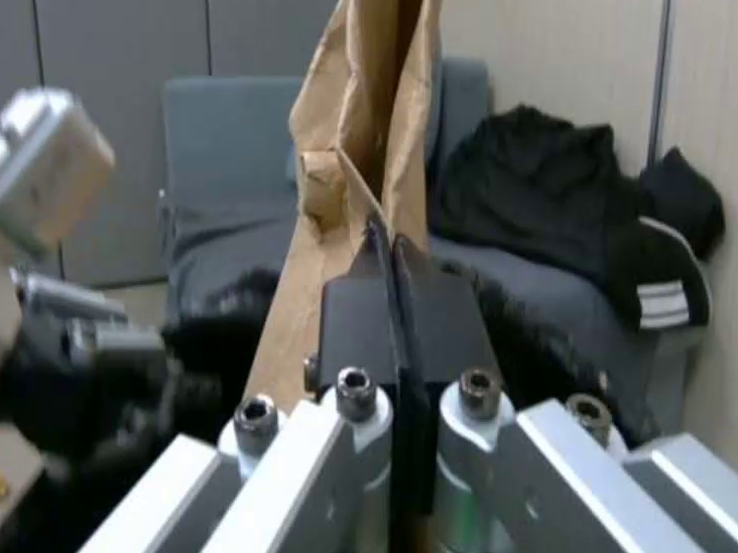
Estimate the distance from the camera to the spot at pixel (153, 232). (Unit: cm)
172.3
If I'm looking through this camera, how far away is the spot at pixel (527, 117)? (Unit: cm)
103.2
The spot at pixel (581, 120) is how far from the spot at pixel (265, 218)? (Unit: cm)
64.6
